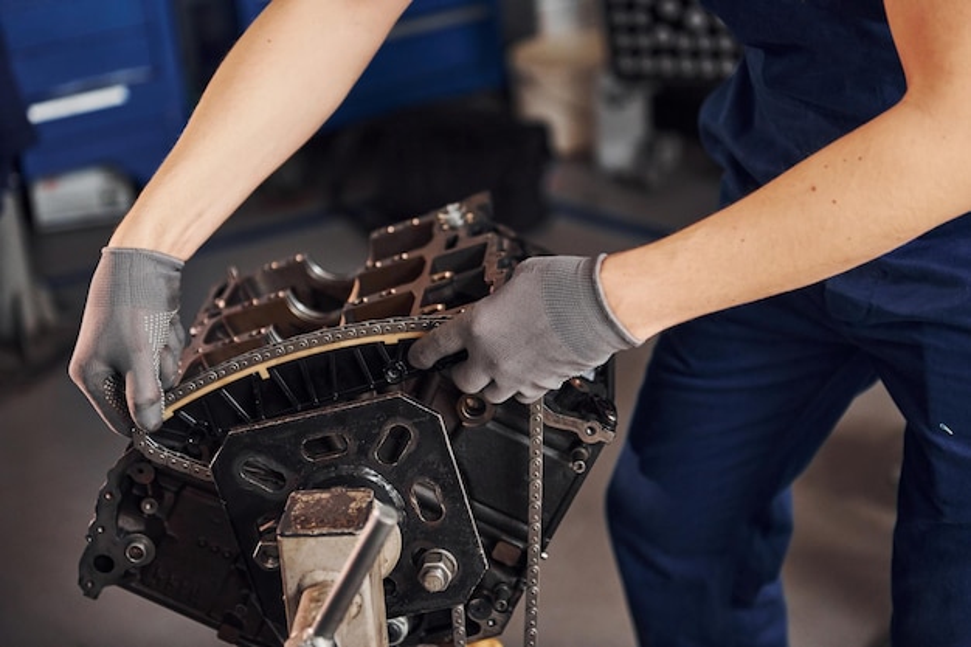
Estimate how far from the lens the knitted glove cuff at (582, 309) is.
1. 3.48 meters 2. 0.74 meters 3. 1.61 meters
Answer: 3. 1.61 meters
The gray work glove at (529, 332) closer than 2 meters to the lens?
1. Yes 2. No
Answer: 1. Yes
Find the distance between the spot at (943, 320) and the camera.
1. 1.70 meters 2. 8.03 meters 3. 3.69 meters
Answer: 1. 1.70 meters
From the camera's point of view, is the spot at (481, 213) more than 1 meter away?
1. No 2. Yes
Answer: 2. Yes
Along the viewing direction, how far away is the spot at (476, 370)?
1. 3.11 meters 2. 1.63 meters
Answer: 2. 1.63 meters
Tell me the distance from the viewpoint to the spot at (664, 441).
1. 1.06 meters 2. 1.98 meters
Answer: 2. 1.98 meters
